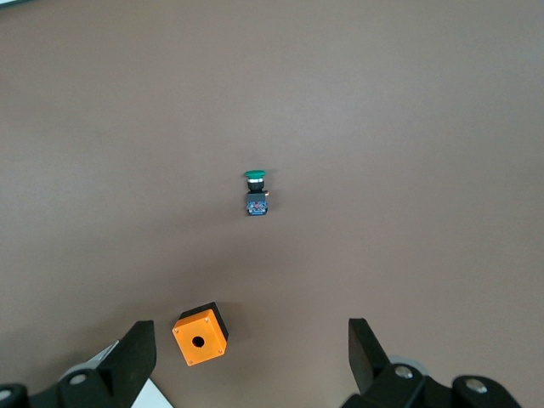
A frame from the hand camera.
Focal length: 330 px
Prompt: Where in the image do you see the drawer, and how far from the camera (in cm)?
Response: Not visible

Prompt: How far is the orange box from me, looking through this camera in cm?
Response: Around 59.2 cm

